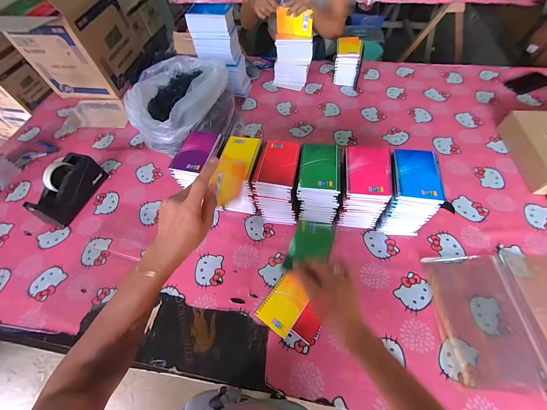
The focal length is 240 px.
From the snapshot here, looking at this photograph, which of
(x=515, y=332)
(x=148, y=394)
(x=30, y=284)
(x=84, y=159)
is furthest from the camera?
(x=148, y=394)

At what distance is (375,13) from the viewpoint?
7.247ft

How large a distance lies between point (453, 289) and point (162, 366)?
0.667 meters

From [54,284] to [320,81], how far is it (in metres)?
1.138

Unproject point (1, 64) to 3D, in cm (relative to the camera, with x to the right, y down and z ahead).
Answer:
(-191.3, -99.0, 168.3)

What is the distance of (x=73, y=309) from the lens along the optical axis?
1.884 feet

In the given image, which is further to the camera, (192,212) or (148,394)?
(148,394)

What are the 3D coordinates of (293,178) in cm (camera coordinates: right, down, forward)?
(4.4, -5.9, 53.4)

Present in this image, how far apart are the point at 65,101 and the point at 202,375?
1.266 m

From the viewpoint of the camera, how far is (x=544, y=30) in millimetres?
1372

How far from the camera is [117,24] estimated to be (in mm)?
1006

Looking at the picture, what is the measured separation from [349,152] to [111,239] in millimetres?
676

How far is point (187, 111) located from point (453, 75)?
107.2 cm

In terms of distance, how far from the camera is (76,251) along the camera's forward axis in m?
0.654

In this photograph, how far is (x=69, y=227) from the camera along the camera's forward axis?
2.270 ft

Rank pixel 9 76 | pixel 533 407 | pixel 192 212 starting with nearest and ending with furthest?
pixel 192 212 < pixel 533 407 < pixel 9 76

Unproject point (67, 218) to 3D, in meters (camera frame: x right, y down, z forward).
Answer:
(-0.595, 0.040, 0.693)

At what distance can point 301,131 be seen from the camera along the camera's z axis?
0.862 m

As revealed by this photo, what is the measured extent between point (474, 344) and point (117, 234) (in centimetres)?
90.1

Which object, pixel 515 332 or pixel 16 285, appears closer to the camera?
pixel 515 332

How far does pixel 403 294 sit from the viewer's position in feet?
1.815

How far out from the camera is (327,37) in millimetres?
1095

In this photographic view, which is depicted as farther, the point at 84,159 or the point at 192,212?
the point at 84,159
